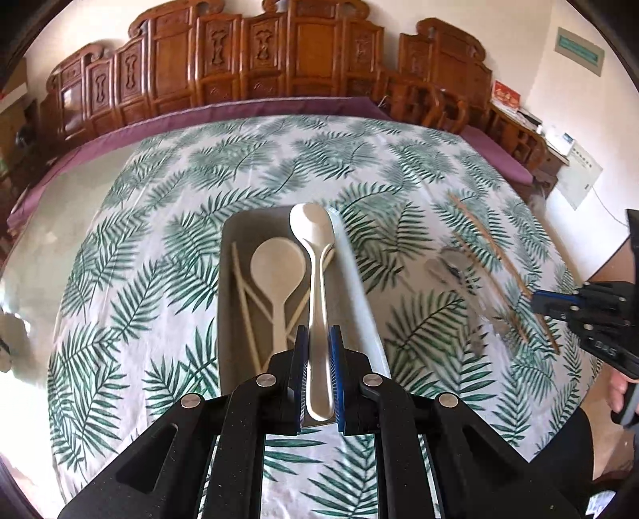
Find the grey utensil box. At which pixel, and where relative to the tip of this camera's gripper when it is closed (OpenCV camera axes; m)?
(255, 224), offset (-0.068, -0.086, 0.125)

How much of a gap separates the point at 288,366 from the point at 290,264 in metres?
0.166

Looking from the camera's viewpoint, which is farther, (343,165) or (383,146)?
(383,146)

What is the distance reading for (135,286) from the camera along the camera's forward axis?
23.8 centimetres

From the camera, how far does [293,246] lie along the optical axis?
0.253m

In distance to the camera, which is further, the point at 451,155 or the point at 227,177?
the point at 451,155

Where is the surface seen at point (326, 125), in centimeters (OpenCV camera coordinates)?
(1.7, -35.2, 51.6)

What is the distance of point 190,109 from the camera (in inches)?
33.53

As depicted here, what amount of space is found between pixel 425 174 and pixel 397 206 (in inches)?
5.84

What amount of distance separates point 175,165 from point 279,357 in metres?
0.455

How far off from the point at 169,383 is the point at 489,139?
65.45 inches

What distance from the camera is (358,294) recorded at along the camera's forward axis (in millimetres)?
211

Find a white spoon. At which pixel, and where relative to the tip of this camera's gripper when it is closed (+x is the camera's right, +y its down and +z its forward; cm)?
[315,256], offset (-0.2, -4.5, 2.9)

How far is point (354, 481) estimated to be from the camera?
154 mm

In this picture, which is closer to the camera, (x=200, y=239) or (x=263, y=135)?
(x=200, y=239)

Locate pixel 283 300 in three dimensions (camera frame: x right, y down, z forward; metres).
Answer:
(-0.035, 0.028, 0.238)

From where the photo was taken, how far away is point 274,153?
0.415 meters

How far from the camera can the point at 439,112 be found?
0.628 meters

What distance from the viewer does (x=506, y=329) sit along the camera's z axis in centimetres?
25.1

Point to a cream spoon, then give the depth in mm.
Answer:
[277,272], 245 mm
